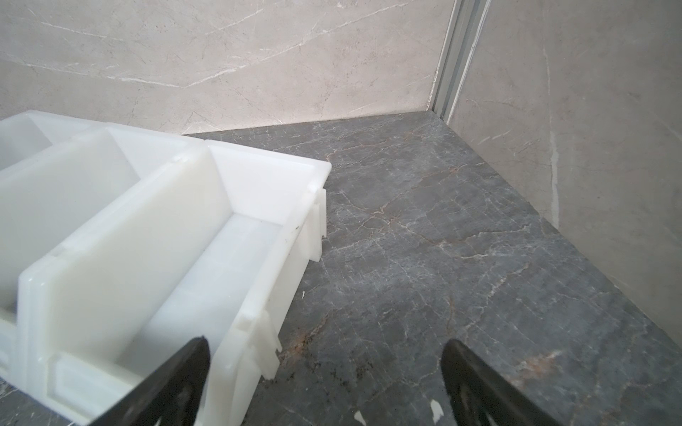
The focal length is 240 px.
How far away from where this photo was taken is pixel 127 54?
0.343 m

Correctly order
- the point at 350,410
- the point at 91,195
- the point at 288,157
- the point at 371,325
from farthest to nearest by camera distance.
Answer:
the point at 91,195
the point at 288,157
the point at 371,325
the point at 350,410

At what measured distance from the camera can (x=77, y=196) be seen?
21.9 cm

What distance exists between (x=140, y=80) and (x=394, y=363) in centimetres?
48.3

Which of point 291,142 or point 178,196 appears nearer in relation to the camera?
point 178,196

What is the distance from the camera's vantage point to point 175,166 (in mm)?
188

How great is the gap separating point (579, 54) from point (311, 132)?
0.327m

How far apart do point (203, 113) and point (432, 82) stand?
1.362 ft

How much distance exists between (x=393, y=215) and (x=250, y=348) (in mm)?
189

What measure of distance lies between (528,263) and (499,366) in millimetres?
100

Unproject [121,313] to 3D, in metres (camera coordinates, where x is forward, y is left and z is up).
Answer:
(0.164, 0.142, -0.065)

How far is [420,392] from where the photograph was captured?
154mm

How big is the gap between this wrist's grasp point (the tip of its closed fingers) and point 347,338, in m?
0.091

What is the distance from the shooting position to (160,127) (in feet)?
1.350

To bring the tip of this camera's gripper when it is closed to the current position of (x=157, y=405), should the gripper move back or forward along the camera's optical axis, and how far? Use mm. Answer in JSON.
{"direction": "back", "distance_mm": 29}

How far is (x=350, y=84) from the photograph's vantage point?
418mm

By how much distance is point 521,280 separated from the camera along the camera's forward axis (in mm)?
205

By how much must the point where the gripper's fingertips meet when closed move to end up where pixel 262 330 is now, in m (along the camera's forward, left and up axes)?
(0.027, 0.032, -0.005)

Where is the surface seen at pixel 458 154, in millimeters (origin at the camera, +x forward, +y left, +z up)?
(335, -184, 76)

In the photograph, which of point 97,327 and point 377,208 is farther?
point 377,208

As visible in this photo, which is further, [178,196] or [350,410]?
[178,196]

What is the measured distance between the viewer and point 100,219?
15.6 cm

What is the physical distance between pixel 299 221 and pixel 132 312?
13.8cm

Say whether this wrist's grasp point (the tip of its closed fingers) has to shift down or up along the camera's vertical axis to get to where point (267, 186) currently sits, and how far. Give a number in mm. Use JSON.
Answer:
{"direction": "up", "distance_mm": 73}

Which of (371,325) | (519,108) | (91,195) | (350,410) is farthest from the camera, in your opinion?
(519,108)

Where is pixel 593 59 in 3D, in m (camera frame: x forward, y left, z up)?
(0.246, -0.274, 0.147)

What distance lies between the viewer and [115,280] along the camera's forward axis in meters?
0.157
